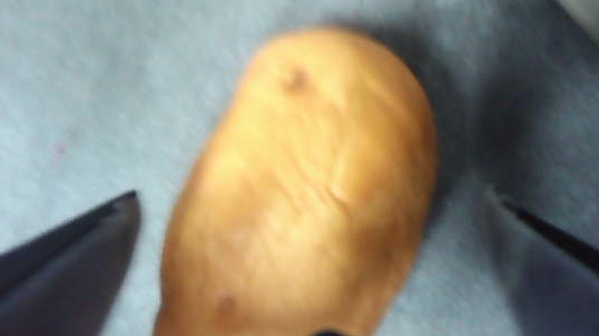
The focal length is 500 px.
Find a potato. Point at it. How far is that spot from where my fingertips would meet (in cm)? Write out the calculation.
Where the fingertips would meet: at (321, 203), depth ≈ 13.4 cm
Potato: at (303, 198), depth ≈ 10.1 cm
Ahead = object depth - fingertip depth = 10.1 - 13.4 = -3.3 cm
Right of the fingertips ≈ -0.4 cm
Down from the fingertips ≈ -0.7 cm
Distance = √(ahead² + right² + down²) = √((-3.3)² + (-0.4)² + (-0.7)²) = 3.4 cm
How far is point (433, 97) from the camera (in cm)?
14.7
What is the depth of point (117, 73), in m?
0.162
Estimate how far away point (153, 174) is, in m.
0.159
